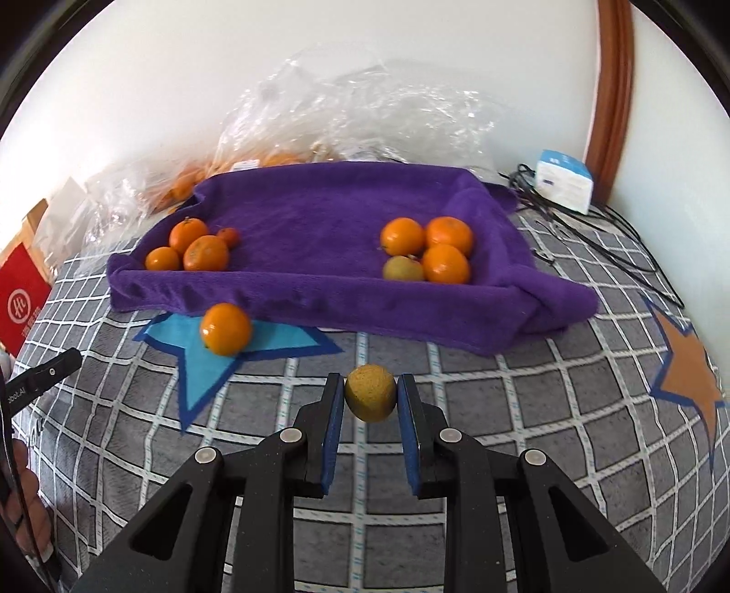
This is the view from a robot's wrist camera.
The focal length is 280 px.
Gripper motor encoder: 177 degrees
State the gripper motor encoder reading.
177 degrees
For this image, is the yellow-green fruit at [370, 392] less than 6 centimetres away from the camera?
No.
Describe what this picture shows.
A two-jawed gripper holds a small round fruit above a grey, grid-patterned cloth with star shapes, in front of a purple cloth-lined area with several orange fruits and a clear plastic bag behind it.
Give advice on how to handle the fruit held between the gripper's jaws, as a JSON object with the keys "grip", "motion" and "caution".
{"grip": "light, even pressure from both jaws", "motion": "move slowly and lower it before opening the jaws", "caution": "squeezing too hard could bruise it, and it may roll when released"}
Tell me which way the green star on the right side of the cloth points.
The star on the right side is orange-brown rather than green, and one of its points faces down.
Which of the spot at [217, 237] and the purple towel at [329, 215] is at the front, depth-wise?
The spot at [217, 237] is closer to the camera.
